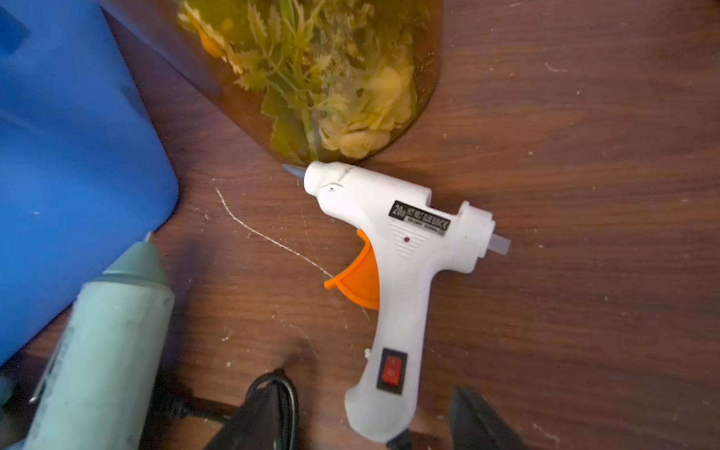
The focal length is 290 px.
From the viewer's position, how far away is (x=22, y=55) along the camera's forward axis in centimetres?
12.8

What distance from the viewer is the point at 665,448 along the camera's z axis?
0.369ft

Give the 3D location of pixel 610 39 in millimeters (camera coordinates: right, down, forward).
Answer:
(139, -96, 172)

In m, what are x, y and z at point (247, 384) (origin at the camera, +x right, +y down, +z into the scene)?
(-0.064, 0.084, 0.160)

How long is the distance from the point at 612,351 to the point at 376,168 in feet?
0.460

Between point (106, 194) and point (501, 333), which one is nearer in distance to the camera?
point (501, 333)

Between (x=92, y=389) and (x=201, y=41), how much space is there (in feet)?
0.487

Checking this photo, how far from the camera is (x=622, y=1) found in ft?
0.583

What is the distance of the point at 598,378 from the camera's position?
0.408 ft

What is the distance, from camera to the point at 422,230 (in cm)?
13.9

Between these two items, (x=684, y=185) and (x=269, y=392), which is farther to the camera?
(x=684, y=185)

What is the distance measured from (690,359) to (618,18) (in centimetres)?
17.0

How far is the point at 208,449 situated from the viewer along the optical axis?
0.060 meters

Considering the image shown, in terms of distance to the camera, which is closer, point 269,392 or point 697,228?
point 269,392

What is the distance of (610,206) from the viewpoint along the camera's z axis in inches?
5.70

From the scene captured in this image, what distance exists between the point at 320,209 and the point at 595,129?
150mm

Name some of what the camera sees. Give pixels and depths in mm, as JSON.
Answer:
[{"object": "white gun", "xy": [399, 247], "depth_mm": 139}, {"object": "teal gun", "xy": [100, 338], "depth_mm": 134}, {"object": "table", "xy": [599, 203], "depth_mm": 147}, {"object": "box", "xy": [32, 180], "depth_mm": 135}, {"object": "vase", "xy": [327, 66], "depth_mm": 128}]

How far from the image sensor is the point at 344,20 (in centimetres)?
11.5
